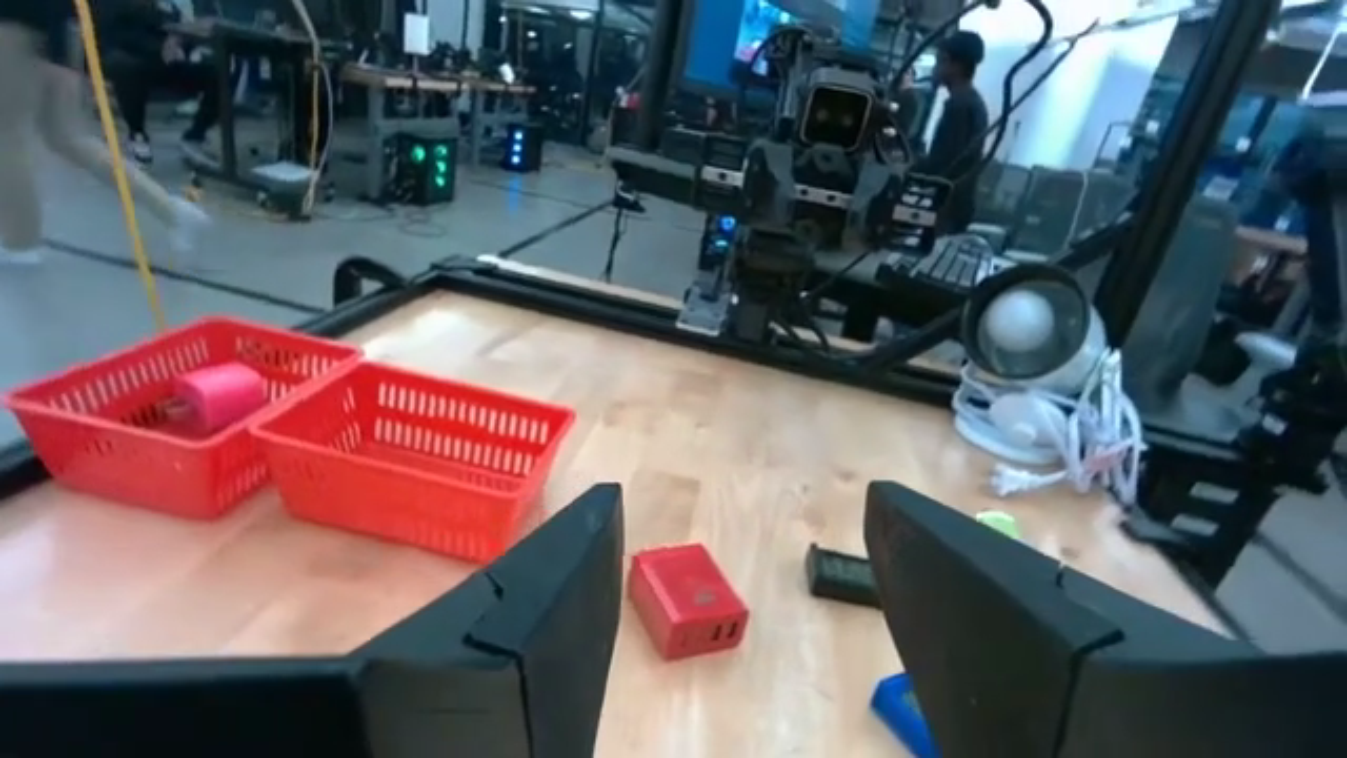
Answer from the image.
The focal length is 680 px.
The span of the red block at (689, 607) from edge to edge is 48 millimetres.
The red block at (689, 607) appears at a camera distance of 341 millimetres.
